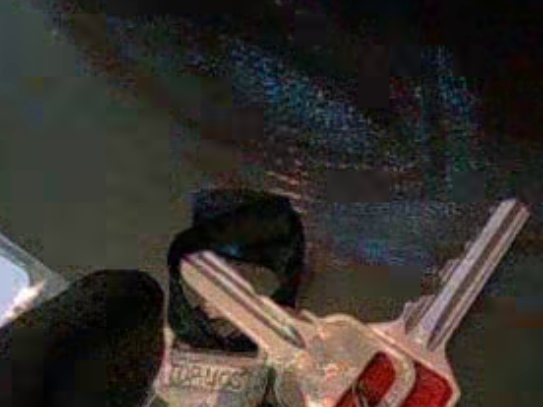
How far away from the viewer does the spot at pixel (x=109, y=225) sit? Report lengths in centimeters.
approximately 15.9 centimeters
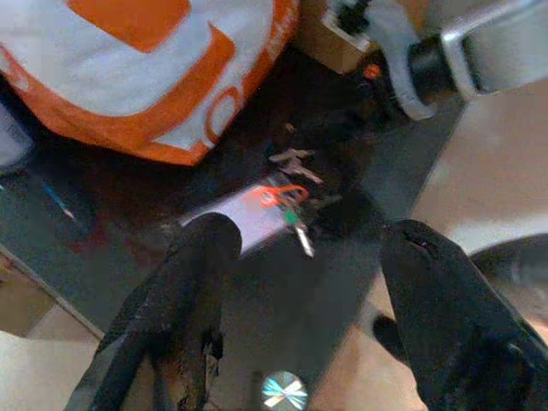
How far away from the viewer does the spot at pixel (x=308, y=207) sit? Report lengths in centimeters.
approximately 33.2 centimeters
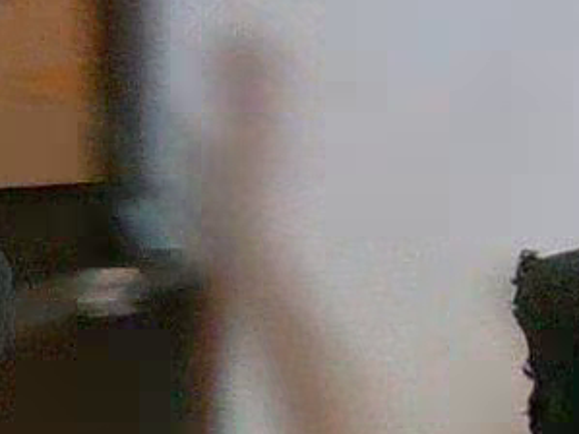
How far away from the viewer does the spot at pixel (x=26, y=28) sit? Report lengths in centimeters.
approximately 40.1 centimeters
